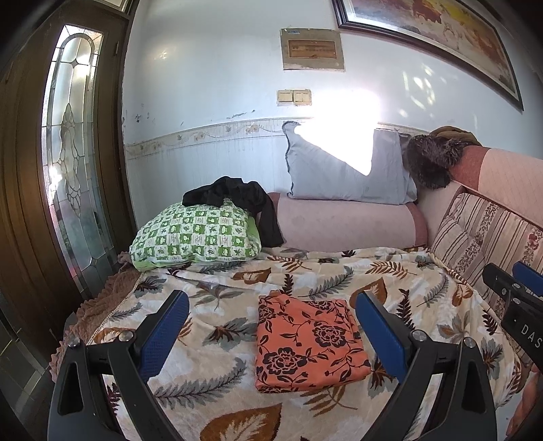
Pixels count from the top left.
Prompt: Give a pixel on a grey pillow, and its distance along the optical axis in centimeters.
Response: (x=339, y=170), 87.8 cm

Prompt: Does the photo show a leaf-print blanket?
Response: Yes.

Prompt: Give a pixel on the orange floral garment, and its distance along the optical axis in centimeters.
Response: (x=311, y=343), 39.1 cm

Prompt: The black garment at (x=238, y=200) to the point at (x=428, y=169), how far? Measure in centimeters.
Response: 96.6

